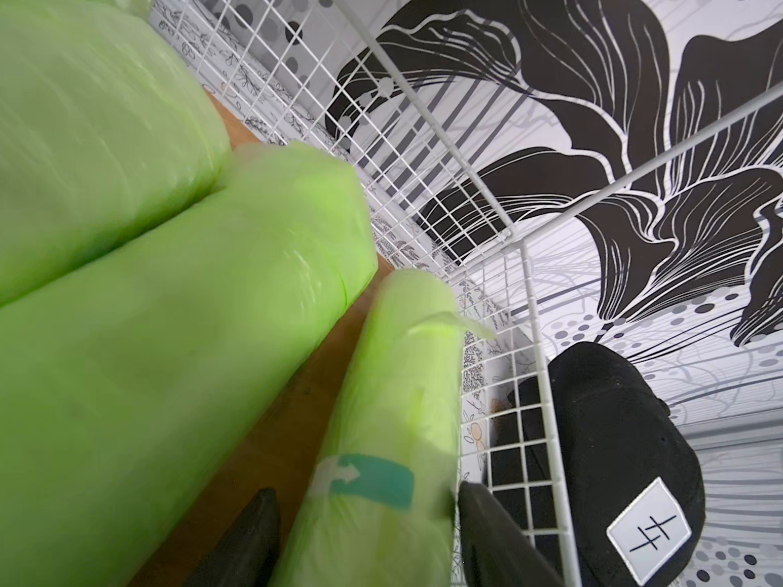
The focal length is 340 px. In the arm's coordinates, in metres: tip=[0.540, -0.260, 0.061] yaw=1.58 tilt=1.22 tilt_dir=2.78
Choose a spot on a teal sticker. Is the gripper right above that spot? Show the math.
Teal sticker: at (373, 481)
Where the gripper would land: (367, 499)
Gap right in the image ≈ -0.011 m
Gap up in the image ≈ 0.001 m
Image right, in the arm's axes = (cos(yaw), sin(yaw)) = (cos(1.58), sin(1.58)) = (-0.009, 1.000)
Image up, in the arm's axes = (-sin(yaw), cos(yaw)) = (-1.000, -0.009)
Move = gap right × image right + gap up × image up = -0.011 × (-0.009, 1.000) + 0.001 × (-1.000, -0.009) = (-0.001, -0.011) m
Goal = tip + move = (0.540, -0.260) + (-0.001, -0.011) = (0.539, -0.271) m
Length of the move = √((-0.001)² + (-0.011)²) = 0.011 m
Lined up (within 0.02 m)? 0.011 < 0.02, so yes
